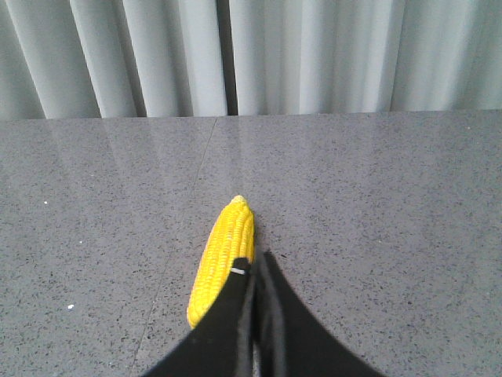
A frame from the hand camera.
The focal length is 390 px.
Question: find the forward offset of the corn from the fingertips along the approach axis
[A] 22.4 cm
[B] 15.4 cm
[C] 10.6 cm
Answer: A

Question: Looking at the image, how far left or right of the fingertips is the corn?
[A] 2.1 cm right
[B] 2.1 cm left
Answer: B

